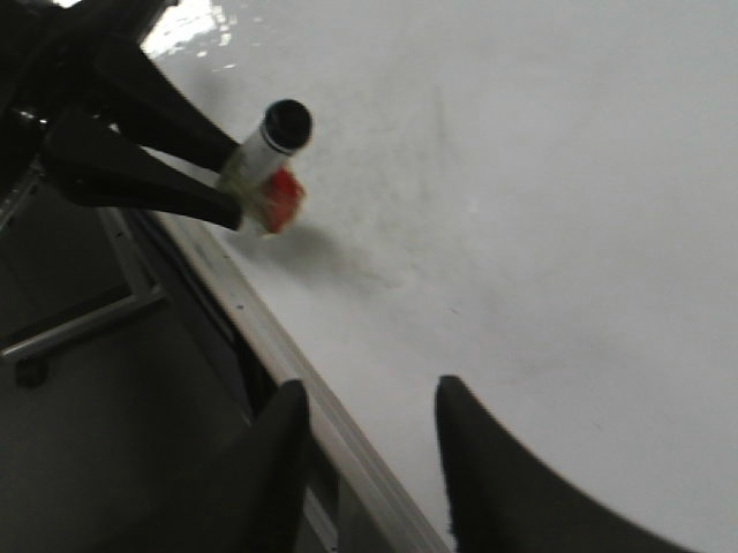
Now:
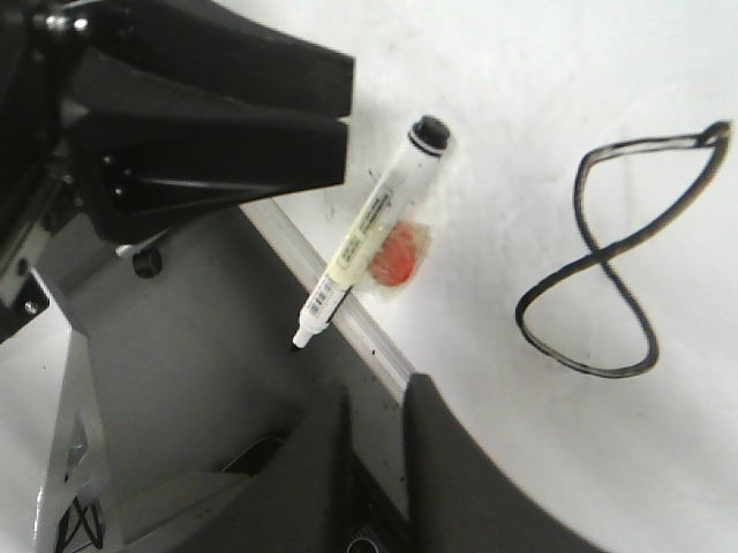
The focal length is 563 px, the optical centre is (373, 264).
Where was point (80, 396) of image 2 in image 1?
out of view
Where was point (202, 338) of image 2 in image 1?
[67, 465]
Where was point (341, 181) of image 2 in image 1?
moved
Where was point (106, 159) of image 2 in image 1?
moved
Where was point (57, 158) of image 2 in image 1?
moved
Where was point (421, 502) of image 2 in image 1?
on the gripper
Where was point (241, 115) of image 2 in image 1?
moved
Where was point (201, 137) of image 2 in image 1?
moved
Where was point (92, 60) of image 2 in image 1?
moved
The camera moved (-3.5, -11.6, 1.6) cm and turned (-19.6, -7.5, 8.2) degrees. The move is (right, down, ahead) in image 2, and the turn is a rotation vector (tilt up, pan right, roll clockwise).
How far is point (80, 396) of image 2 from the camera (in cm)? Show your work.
Match in image 1: out of view, so can't triangulate
Depth ≈ 44.7 cm
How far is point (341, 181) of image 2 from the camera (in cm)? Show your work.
Match in image 1: it moved, so can't triangulate
Depth ≈ 17.1 cm
